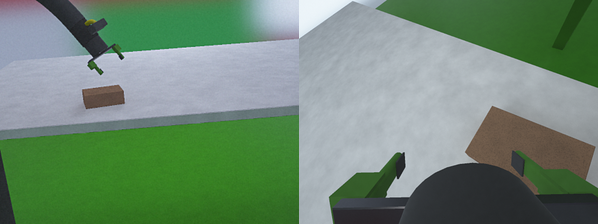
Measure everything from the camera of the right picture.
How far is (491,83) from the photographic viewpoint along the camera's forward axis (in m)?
0.259

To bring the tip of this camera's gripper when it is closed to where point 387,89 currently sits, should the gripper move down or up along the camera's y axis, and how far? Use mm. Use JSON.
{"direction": "up", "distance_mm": 104}

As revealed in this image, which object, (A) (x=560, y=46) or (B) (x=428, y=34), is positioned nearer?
(B) (x=428, y=34)

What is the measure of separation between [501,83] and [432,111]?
0.154 metres

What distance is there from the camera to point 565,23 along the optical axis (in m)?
1.014

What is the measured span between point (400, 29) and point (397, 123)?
423 millimetres

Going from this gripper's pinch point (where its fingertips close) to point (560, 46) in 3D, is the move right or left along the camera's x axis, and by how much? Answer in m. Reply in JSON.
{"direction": "right", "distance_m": 1.039}

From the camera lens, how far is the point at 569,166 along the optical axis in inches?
5.22

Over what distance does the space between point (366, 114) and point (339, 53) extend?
17.71 inches

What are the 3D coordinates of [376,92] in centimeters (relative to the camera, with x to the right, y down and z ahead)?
(-20.5, -5.4, 35.0)

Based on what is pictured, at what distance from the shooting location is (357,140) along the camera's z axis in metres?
0.290

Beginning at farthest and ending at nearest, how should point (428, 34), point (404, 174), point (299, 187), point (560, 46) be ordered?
point (560, 46)
point (428, 34)
point (299, 187)
point (404, 174)

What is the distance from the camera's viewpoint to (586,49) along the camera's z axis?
1.105 metres

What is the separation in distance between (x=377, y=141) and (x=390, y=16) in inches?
24.14

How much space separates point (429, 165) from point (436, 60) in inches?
10.59

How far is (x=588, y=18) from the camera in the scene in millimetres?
1254

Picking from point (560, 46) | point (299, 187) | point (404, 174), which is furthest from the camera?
point (560, 46)

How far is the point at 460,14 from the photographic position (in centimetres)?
197.7

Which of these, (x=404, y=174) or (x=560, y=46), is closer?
(x=404, y=174)

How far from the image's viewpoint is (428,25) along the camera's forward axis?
2.085 m

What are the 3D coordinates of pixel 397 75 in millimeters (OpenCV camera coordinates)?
(-148, -107, 360)

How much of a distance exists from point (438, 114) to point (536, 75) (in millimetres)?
209

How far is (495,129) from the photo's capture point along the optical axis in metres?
0.172

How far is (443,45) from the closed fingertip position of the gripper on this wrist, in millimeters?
349

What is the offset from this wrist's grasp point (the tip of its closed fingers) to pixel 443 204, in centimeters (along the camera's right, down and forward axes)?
(-1.0, -1.7, -7.8)

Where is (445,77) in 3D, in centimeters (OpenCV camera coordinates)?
(-0.7, -8.6, 30.3)
